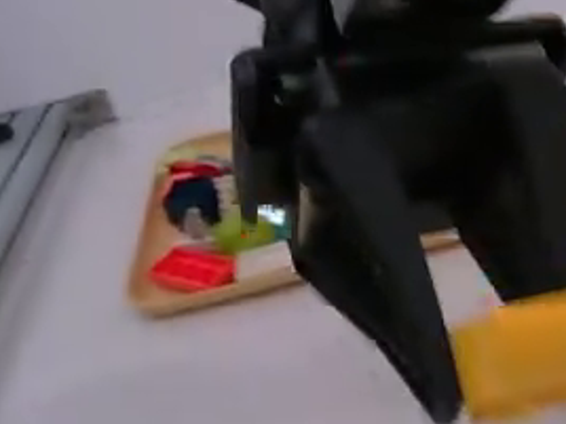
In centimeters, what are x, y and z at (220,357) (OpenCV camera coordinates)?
(-3.8, 9.1, 53.4)

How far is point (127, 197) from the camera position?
76.6 centimetres

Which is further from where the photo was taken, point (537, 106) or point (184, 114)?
point (184, 114)

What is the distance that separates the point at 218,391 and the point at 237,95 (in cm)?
32.0

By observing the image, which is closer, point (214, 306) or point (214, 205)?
point (214, 306)

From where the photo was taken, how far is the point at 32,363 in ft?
1.921

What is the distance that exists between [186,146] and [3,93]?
238 millimetres

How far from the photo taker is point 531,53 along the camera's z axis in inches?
8.82

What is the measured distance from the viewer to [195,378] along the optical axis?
52.3cm

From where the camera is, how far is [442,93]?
0.693ft

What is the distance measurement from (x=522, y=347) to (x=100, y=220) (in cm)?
61.3

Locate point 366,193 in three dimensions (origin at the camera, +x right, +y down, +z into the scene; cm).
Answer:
(2.0, -0.5, 19.8)

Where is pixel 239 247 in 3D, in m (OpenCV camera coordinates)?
(-0.030, 0.025, 0.606)

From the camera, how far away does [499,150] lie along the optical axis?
217mm

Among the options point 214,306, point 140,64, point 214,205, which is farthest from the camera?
point 140,64

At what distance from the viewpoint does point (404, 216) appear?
0.197m

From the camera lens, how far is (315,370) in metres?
0.499

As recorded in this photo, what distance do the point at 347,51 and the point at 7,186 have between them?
0.601 metres

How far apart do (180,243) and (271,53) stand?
44.1 centimetres

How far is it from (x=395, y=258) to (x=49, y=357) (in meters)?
0.444

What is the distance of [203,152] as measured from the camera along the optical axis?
2.618 feet

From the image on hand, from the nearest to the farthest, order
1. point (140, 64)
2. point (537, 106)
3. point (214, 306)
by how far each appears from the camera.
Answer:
point (537, 106) < point (214, 306) < point (140, 64)

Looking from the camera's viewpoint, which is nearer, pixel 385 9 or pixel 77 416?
pixel 385 9
